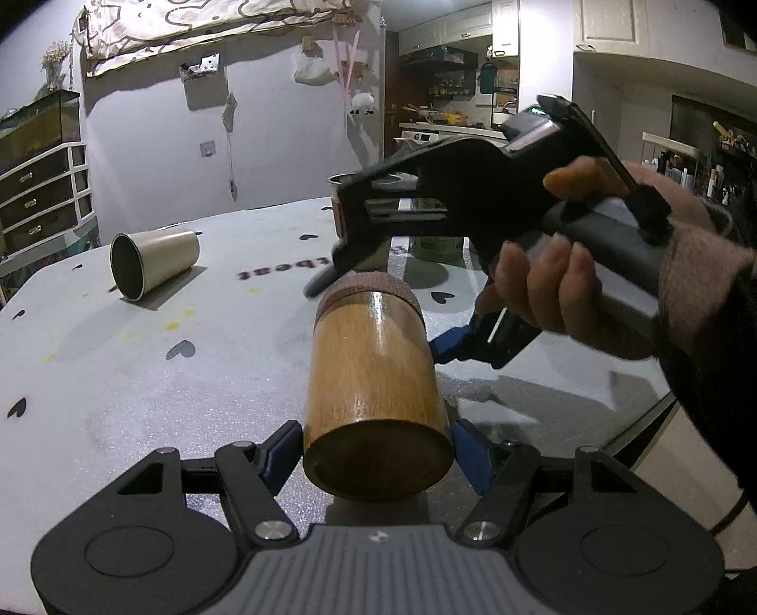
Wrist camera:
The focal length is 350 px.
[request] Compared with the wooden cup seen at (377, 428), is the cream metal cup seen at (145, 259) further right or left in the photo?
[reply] Left.
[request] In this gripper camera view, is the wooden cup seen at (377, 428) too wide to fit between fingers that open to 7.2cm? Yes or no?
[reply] No.
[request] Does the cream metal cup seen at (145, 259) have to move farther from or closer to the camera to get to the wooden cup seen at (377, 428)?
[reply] Closer.
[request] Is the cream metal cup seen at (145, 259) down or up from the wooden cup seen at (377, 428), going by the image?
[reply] Up.
